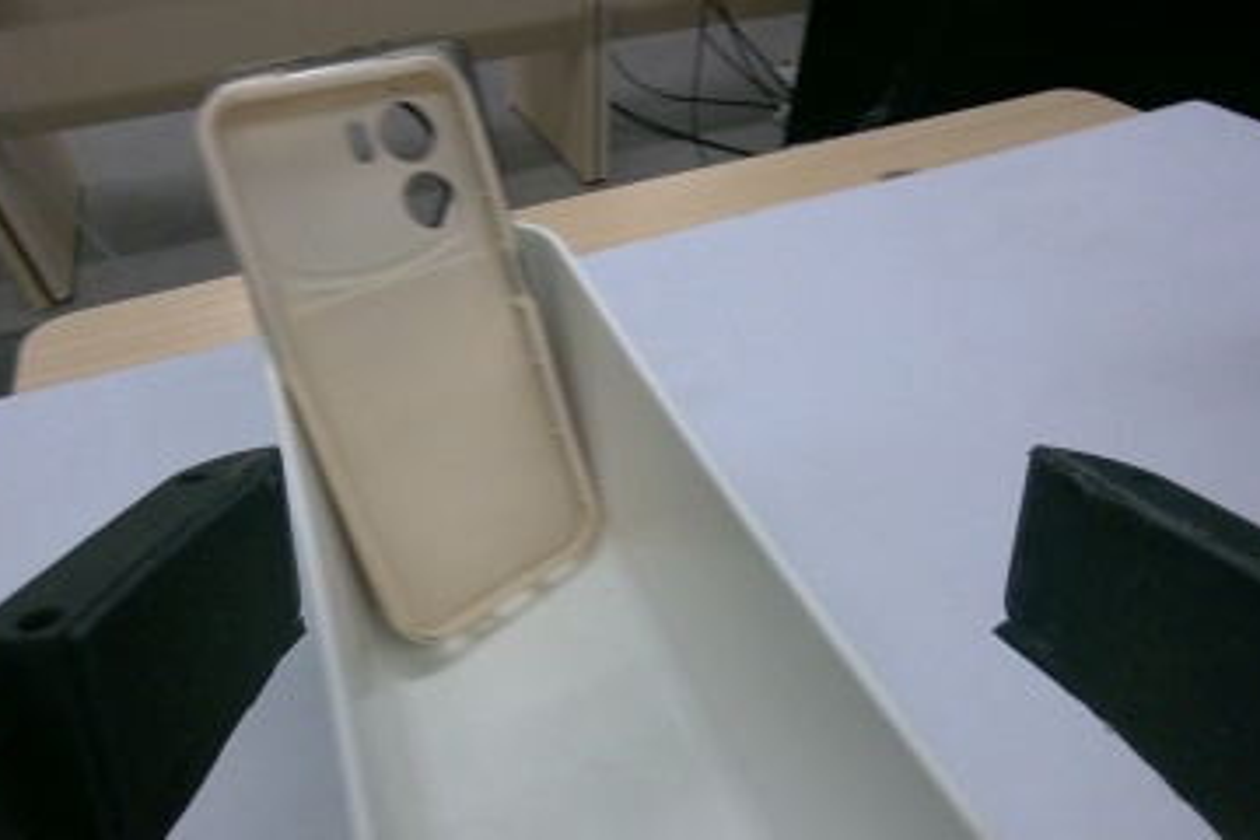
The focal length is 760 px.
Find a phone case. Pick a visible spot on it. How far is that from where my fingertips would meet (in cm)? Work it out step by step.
Where the fingertips would meet: pixel (659, 464), depth ≈ 11.2 cm
Phone case: pixel (348, 155), depth ≈ 21.9 cm
Ahead = object depth - fingertip depth = 21.9 - 11.2 = 10.7 cm
Right of the fingertips ≈ -8.0 cm
Down from the fingertips ≈ -8.3 cm
Straight-line distance = sqrt(ahead^2 + right^2 + down^2) = sqrt(10.7^2 + (-8.0)^2 + (-8.3)^2) = 15.7 cm
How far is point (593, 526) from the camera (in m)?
0.27
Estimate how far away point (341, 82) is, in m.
0.21
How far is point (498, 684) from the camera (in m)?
0.23
